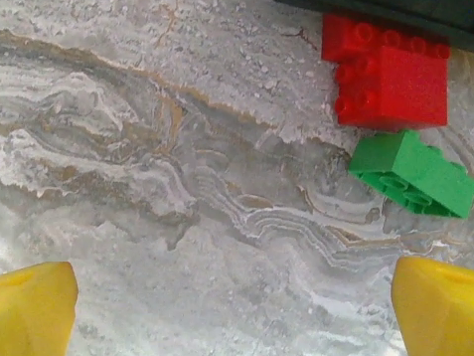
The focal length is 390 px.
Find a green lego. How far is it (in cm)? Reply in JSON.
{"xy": [407, 169], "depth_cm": 16.9}
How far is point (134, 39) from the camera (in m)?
0.17
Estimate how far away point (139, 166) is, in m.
0.16
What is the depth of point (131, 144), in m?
0.16
